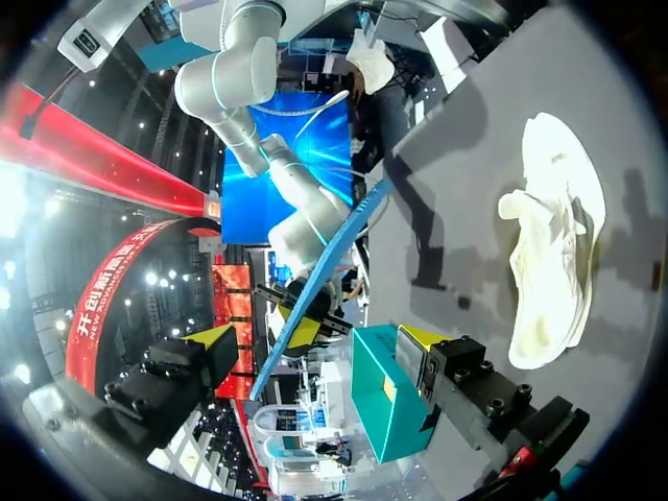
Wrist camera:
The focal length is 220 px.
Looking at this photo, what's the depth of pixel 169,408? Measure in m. Around 0.042 m
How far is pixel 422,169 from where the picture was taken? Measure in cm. Around 51.6 cm
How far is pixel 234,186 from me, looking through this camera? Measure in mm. Around 2268 mm
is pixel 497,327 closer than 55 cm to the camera Yes
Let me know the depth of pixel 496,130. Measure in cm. Around 24.9 cm
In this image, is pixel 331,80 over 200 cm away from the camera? Yes
